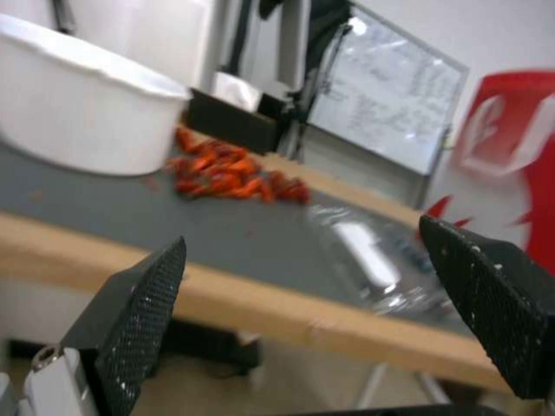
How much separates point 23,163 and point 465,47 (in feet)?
11.128

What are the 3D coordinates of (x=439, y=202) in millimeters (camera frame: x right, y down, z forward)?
(360, -13, 601)

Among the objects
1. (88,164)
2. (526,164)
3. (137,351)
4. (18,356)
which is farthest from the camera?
(18,356)

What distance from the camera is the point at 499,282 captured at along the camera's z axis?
0.075 metres

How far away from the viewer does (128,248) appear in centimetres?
24.1

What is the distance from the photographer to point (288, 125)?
2.188m

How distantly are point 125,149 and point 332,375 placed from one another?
134.0 centimetres

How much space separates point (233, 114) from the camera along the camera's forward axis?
0.728 metres

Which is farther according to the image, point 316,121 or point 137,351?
point 316,121

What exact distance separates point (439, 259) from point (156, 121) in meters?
0.328

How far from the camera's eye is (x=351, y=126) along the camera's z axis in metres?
2.744

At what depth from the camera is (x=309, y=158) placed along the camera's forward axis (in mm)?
3012

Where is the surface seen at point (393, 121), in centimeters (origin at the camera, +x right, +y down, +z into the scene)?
(120.6, -66.7, 279.7)

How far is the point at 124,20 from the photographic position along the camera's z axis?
736 millimetres

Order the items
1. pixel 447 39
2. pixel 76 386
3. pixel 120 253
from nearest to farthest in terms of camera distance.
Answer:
pixel 76 386
pixel 120 253
pixel 447 39

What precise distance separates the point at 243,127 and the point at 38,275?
1.899 feet

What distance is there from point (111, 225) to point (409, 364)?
30.3cm

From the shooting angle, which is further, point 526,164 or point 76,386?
point 526,164

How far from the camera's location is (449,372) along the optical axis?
0.284 metres

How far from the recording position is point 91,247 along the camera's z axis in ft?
0.736

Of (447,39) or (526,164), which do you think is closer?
(526,164)

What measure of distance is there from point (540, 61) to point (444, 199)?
335.4 centimetres

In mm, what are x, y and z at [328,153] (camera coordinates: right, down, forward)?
(591, -460, 3030)
